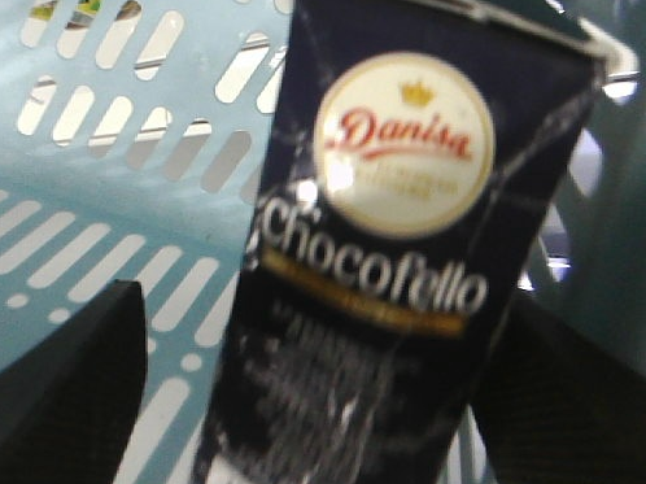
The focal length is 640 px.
the cookies located at (401, 251) L/R of the fingertips	right
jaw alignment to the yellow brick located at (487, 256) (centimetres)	Not in view
